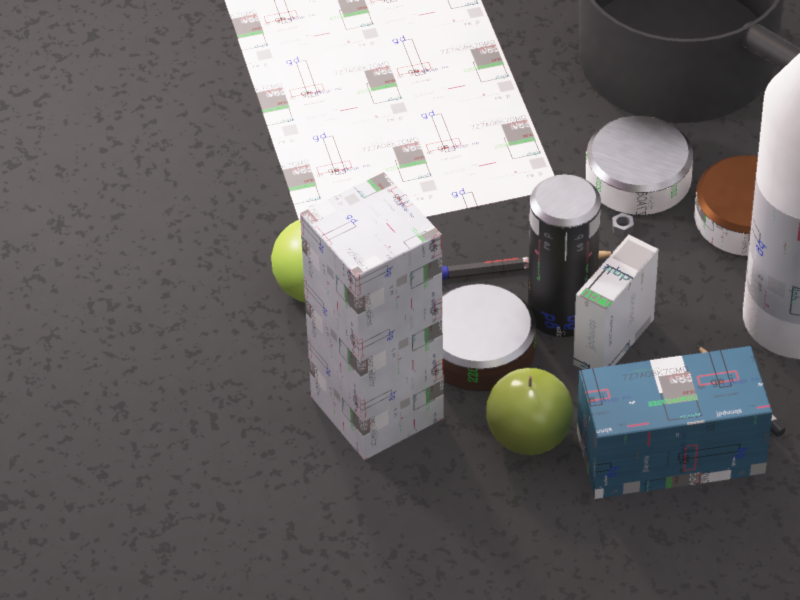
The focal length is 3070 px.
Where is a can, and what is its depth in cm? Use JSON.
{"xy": [561, 249], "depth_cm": 229.2}
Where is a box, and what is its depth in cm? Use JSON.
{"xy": [374, 314], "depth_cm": 218.2}
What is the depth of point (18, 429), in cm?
232.2
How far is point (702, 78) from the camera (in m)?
2.483
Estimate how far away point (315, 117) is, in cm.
253.4
